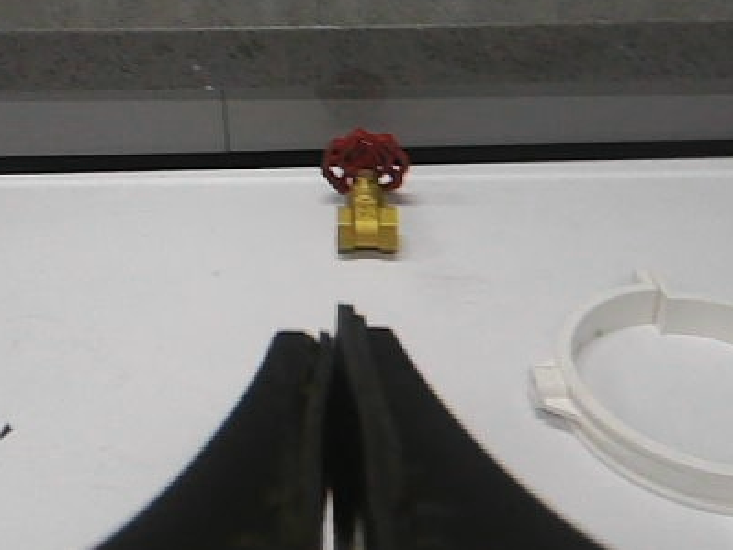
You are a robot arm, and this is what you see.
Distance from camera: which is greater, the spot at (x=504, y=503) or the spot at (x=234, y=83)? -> the spot at (x=234, y=83)
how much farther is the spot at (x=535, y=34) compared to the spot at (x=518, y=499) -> ~45.3 centimetres
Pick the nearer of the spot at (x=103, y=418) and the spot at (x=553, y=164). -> the spot at (x=103, y=418)
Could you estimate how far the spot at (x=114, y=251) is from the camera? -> ~50.1 centimetres
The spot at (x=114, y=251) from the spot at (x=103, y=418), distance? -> ~13.0 centimetres
